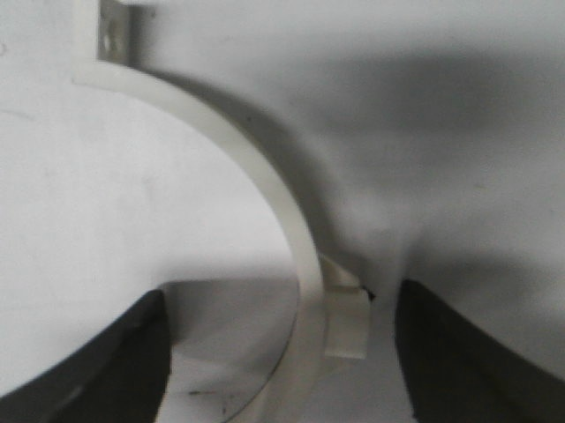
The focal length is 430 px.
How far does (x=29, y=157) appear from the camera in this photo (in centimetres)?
12.1

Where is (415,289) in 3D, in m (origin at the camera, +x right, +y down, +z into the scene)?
(0.037, 0.024, 0.119)

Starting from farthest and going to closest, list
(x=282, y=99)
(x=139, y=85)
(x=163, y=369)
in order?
1. (x=282, y=99)
2. (x=139, y=85)
3. (x=163, y=369)

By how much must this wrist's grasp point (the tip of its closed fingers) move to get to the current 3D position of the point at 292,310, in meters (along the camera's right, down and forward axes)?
(0.001, 0.001, 0.014)

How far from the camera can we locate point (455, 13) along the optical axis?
0.386ft

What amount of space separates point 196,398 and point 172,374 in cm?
2.1

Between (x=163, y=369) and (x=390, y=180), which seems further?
(x=390, y=180)

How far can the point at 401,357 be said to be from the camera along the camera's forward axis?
8.3 cm

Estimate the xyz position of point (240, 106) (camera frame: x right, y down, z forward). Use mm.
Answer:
(-11, -26, 120)

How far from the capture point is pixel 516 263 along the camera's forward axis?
129mm

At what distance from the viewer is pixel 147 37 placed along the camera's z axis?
11.7 cm

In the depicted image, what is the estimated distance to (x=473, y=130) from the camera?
12.3cm

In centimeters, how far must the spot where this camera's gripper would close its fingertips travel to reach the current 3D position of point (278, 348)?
2.1

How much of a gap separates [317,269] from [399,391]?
34 mm

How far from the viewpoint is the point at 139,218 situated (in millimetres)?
125

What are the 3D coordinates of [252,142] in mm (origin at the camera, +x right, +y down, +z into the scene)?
(-6, -14, 104)

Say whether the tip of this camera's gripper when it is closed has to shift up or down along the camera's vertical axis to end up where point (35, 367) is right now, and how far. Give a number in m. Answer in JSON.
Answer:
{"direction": "down", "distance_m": 0.018}

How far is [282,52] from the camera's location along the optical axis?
11.8 centimetres

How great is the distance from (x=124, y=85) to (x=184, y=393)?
0.225 ft

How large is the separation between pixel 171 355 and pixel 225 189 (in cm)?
5.3

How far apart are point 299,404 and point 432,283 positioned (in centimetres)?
5.2

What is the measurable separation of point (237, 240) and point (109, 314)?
0.044m

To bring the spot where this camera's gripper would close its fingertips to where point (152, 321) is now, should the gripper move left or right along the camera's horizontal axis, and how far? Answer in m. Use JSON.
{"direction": "left", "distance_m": 0.035}

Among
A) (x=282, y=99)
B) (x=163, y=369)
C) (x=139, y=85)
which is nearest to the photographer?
(x=163, y=369)

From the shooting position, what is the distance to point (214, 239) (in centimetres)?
12.6

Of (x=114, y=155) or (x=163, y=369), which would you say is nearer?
(x=163, y=369)
